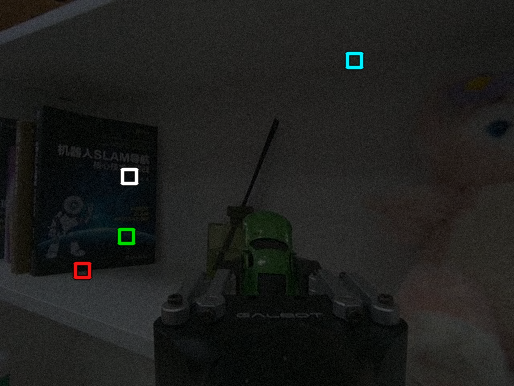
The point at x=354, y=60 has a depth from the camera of 42 centimeters.
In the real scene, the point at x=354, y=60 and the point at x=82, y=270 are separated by 52 centimeters, point to point.
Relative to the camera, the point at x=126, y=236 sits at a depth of 55 centimeters.
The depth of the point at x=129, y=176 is 56 centimeters.
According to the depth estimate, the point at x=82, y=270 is 50 centimeters from the camera.
